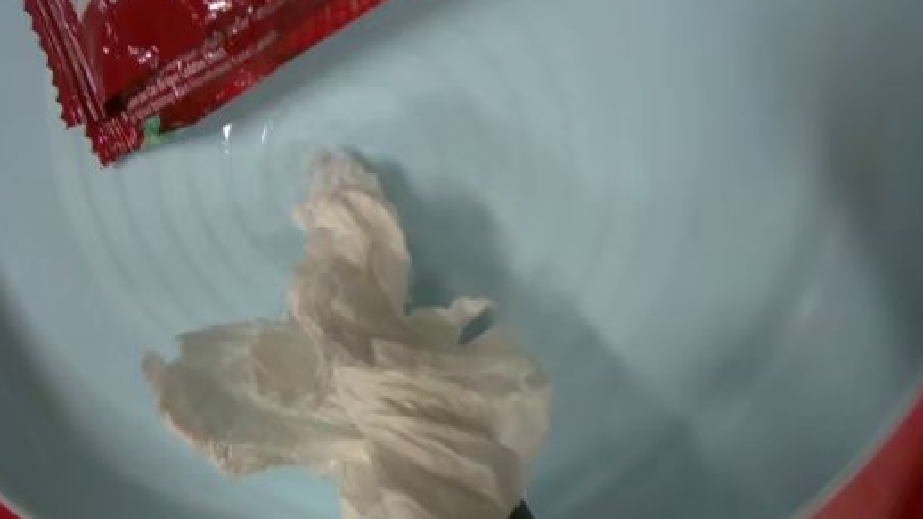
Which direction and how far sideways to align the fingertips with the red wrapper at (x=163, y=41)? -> Best guess: 4.4 centimetres left.
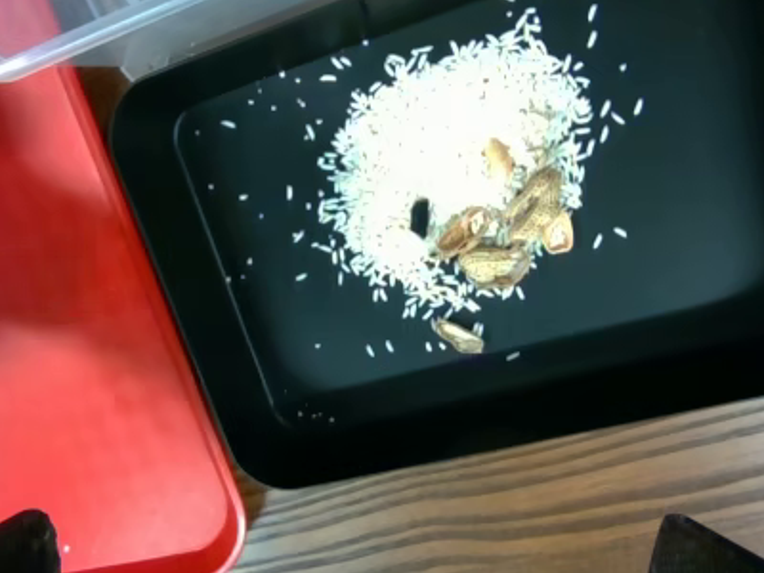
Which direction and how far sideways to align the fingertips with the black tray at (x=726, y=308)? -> Best guess: 16.0 centimetres right.
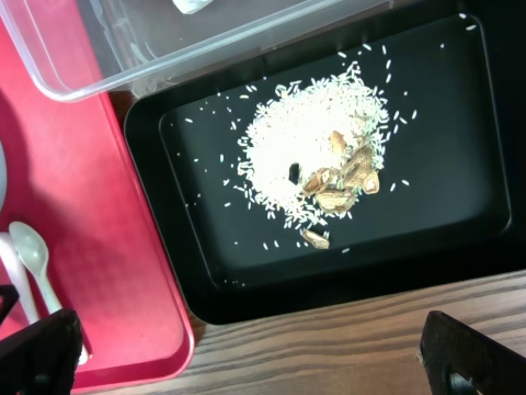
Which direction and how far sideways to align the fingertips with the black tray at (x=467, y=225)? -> Best guess: 16.6 centimetres right.
